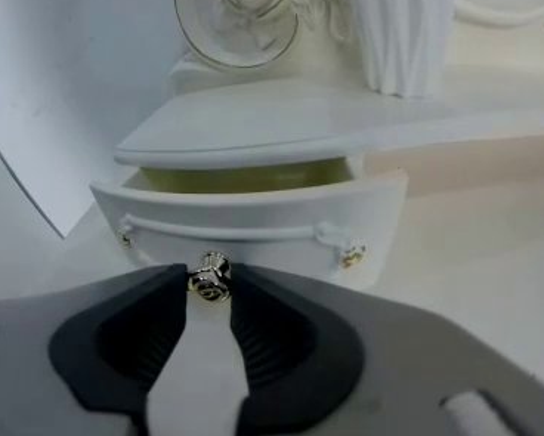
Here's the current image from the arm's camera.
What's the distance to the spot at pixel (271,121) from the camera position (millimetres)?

135 mm

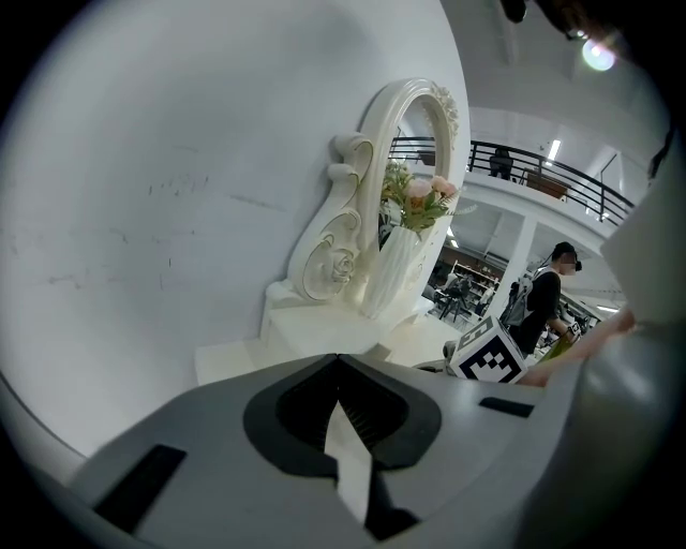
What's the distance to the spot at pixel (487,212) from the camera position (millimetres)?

2374 mm

